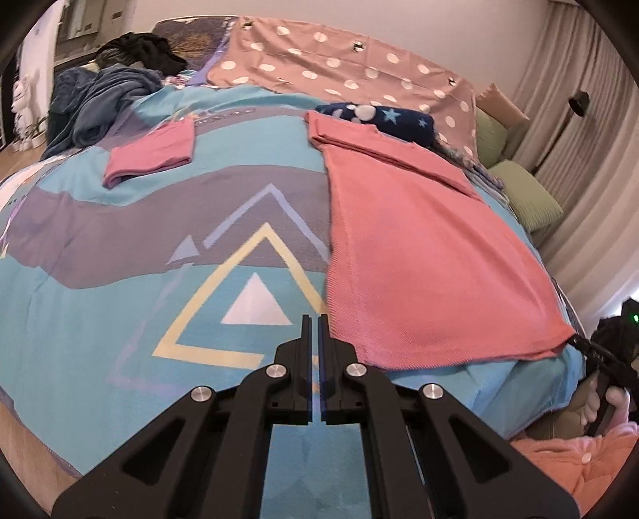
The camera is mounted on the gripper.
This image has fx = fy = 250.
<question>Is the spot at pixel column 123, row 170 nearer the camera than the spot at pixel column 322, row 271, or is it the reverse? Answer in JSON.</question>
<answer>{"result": "spot at pixel column 322, row 271"}</answer>
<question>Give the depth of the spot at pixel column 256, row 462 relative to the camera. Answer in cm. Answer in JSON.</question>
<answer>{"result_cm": 4.1}</answer>
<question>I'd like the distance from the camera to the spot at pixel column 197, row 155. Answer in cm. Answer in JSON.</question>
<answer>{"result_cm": 38.1}</answer>
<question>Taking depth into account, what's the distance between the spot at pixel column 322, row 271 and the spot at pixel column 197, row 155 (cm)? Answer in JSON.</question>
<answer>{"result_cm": 35.2}</answer>
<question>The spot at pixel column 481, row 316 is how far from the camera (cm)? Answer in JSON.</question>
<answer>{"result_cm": 18.8}</answer>
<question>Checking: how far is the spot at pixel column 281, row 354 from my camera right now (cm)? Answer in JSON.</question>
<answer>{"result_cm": 8.8}</answer>
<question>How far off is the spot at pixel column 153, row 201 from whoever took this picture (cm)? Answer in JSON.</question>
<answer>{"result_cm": 27.1}</answer>
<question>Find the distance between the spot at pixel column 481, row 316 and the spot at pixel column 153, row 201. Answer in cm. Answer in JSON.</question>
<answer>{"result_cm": 40.4}</answer>
